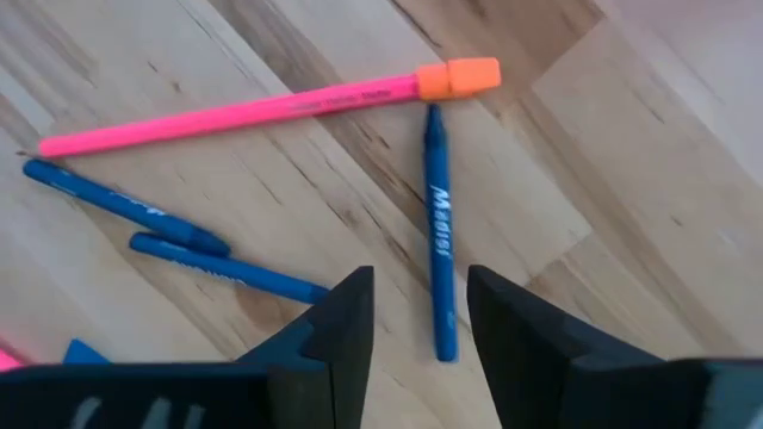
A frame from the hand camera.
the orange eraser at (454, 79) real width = 1cm
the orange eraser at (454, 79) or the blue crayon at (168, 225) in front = the orange eraser
